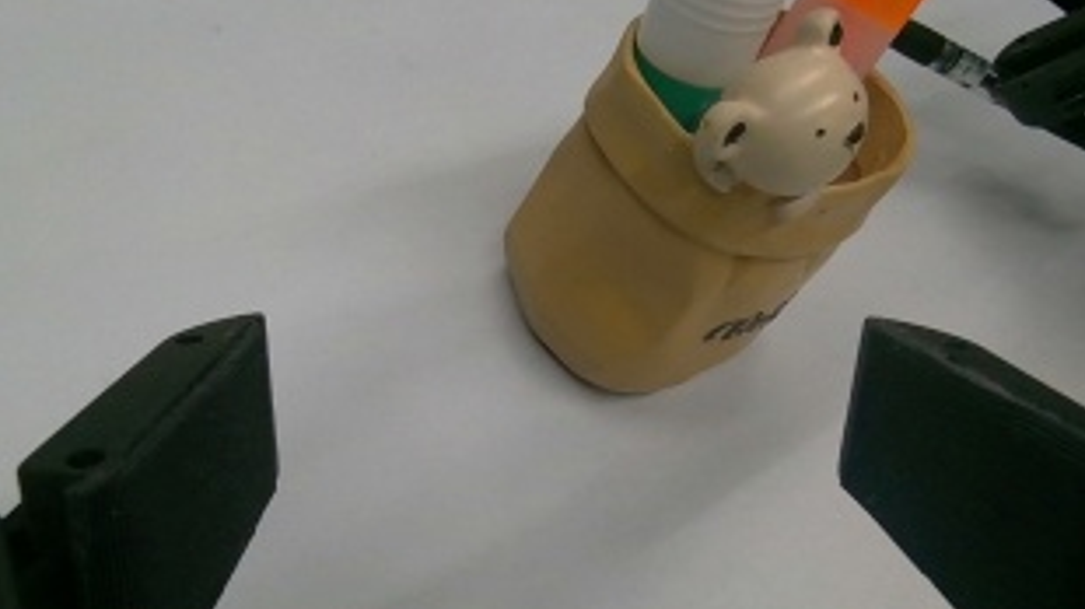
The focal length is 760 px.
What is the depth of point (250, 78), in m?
0.243
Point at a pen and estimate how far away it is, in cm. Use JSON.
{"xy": [939, 50], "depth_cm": 27.8}
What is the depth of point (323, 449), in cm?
18.1
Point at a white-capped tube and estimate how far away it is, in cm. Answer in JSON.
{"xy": [715, 1], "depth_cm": 14.5}
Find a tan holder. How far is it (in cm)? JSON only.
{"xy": [680, 250], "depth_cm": 16.7}
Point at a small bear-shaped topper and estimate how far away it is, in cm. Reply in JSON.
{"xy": [789, 124], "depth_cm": 13.2}
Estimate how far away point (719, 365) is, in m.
0.228
